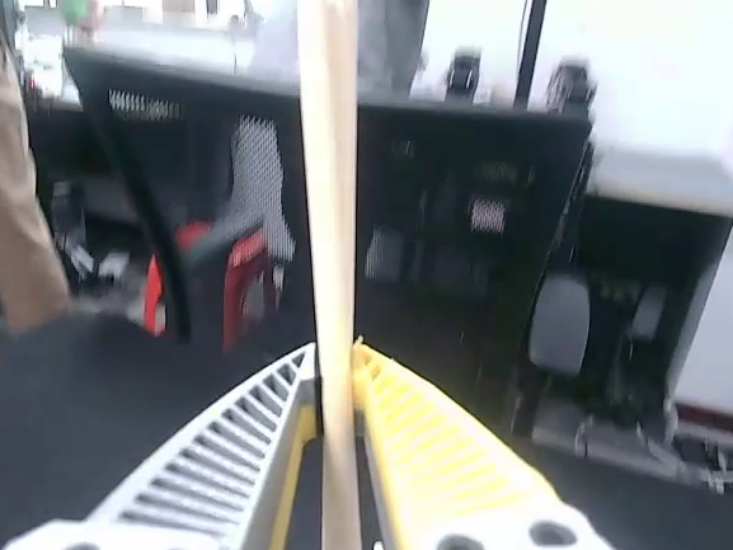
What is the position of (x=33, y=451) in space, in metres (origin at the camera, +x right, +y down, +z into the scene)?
(-0.229, 0.121, 0.401)

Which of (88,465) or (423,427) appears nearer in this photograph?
(423,427)

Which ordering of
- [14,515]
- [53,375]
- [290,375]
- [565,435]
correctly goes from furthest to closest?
1. [565,435]
2. [53,375]
3. [14,515]
4. [290,375]

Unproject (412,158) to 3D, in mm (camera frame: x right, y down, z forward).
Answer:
(39, -99, 487)

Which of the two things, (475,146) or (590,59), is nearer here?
(475,146)

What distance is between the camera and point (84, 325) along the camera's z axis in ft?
1.795

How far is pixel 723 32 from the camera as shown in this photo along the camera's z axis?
1.471 meters

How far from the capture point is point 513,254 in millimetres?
515

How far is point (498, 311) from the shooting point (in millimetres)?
553

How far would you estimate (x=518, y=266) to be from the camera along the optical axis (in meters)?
0.520

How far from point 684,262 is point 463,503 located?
1.681m

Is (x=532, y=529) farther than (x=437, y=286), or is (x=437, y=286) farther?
(x=437, y=286)

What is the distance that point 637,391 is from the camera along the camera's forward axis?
1.728 metres

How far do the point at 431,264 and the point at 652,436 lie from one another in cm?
135.8

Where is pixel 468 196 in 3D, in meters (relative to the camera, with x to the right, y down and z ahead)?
(0.087, -0.068, 0.496)

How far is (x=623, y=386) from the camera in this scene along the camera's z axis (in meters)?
1.717

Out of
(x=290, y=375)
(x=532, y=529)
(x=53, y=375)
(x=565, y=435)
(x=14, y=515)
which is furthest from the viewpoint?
(x=565, y=435)

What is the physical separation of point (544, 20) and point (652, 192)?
2.016ft

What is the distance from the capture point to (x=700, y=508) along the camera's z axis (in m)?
0.411

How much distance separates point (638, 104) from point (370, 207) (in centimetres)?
138.8

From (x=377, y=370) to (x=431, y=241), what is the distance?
42.4 centimetres

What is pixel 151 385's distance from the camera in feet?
1.568

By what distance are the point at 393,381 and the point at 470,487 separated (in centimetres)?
3.0
